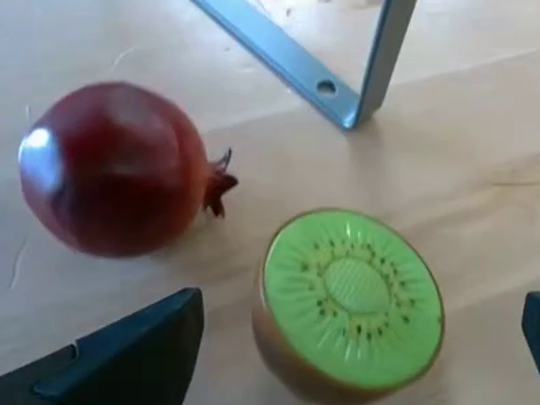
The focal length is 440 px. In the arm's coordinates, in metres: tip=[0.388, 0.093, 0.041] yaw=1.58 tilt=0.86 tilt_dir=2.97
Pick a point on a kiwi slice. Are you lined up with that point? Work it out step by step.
Kiwi slice: pixel (349, 314)
Going straight down, the gripper lands at: (360, 313)
Gap right in the image ≈ -0.005 m
Gap up in the image ≈ -0.002 m
Image right, in the arm's axes = (cos(yaw), sin(yaw)) = (cos(1.58), sin(1.58)) = (-0.009, 1.000)
Image up, in the arm's axes = (-sin(yaw), cos(yaw)) = (-1.000, -0.009)
Move = gap right × image right + gap up × image up = -0.005 × (-0.009, 1.000) + (-0.002) × (-1.000, -0.009) = (0.002, -0.005) m
Target = tip + move = (0.388, 0.093) + (0.002, -0.005) = (0.390, 0.088) m
Length of the move = √(0.002² + (-0.005)²) = 0.005 m
Lined up (within 0.02 m)? 0.005 < 0.02, so yes
